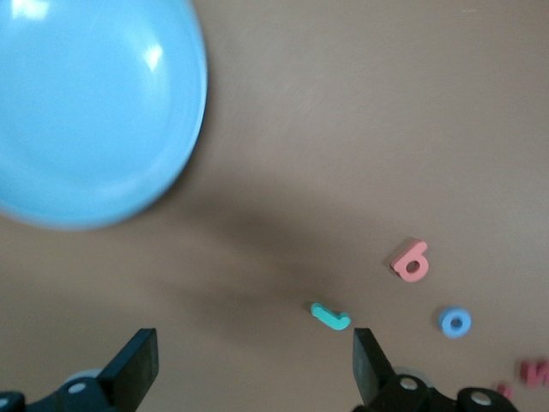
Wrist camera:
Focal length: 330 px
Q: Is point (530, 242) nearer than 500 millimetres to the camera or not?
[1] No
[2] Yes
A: 2
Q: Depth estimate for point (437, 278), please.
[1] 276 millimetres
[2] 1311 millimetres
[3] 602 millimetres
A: 1
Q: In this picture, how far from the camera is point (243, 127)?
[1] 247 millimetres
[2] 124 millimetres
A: 1
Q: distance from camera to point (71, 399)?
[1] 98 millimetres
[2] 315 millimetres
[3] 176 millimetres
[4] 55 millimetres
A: 1
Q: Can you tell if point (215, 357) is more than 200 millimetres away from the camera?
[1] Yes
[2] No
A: 1
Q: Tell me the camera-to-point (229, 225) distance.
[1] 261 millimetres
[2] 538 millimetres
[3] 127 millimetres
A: 1
